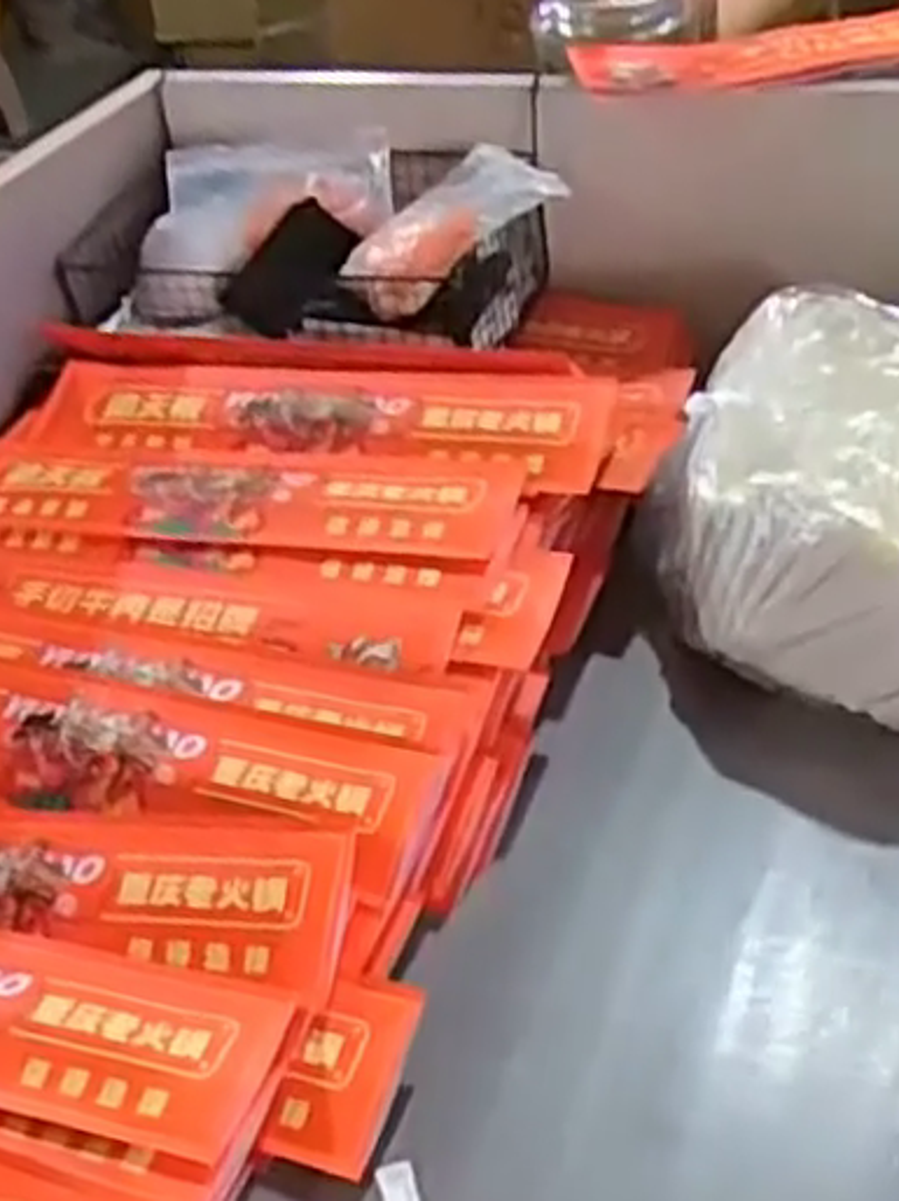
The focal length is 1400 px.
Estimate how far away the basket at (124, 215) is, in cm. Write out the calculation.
Edges: (54, 262), (540, 82)
Physical size ≈ 32.3 cm
Apparent size = sqrt((540 - 54)^2 + (262 - 82)^2) = 518 px
Distance from the camera = focal length * physical size / apparent size = 1400 * 32.3 / 518 = 87.3 cm
